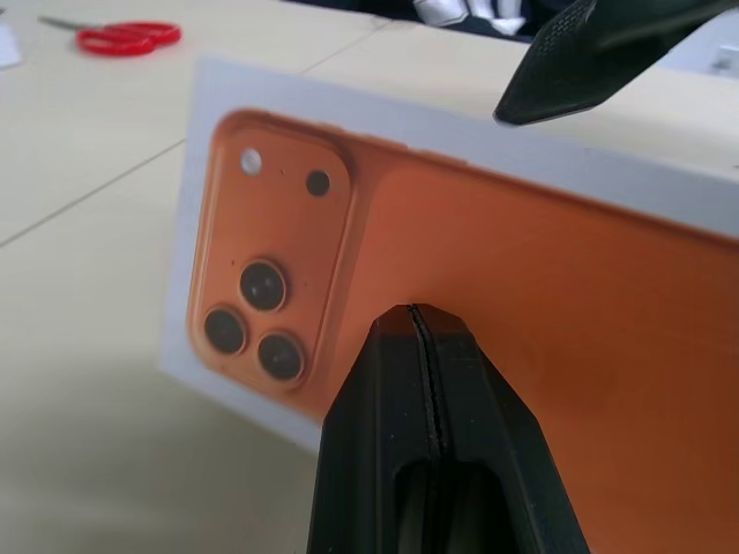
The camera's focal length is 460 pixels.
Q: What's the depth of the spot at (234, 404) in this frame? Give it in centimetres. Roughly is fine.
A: around 13 centimetres
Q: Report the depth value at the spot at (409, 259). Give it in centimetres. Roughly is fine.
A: around 10 centimetres
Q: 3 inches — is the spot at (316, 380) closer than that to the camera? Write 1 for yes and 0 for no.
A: 0
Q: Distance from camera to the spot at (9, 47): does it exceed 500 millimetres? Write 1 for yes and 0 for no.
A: 0
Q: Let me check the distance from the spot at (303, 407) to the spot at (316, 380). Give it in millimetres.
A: around 16 millimetres
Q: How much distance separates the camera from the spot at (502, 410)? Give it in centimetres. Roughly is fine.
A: around 7 centimetres
